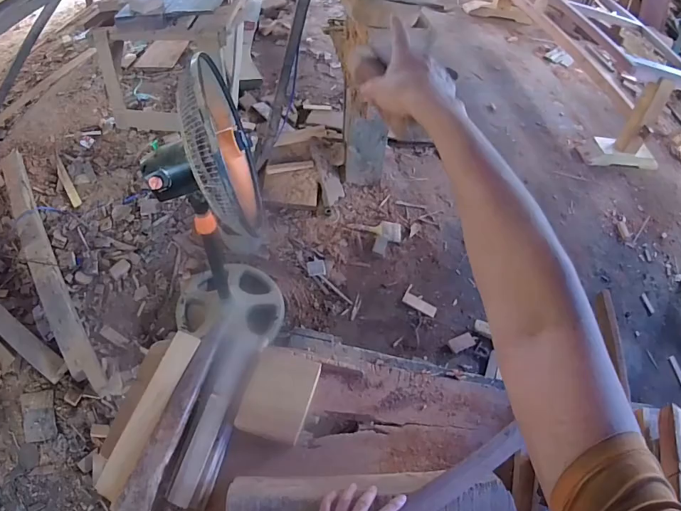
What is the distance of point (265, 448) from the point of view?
671 millimetres

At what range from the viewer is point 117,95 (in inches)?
72.75

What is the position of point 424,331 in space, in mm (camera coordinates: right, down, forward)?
(299, 269, 1524)

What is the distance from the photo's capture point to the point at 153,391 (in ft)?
2.22

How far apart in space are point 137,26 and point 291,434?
159.0 cm

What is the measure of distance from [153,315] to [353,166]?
100.3cm

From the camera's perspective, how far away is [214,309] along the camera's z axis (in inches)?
56.37

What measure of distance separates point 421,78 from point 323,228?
1.37 metres

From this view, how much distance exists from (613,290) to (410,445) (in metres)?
1.52

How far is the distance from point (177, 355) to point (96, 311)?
103.3 centimetres

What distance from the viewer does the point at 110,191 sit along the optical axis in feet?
5.87

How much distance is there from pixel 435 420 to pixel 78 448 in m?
1.22

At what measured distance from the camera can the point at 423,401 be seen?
74.1 centimetres

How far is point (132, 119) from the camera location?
1.99 metres

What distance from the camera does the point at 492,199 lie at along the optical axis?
0.31 metres

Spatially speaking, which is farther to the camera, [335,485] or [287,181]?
[287,181]

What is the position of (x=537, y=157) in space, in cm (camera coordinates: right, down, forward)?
(108.1, -52.2, 217.6)

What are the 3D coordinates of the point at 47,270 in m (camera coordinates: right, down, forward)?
(-1.148, 0.063, 1.453)

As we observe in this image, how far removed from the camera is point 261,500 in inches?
21.91
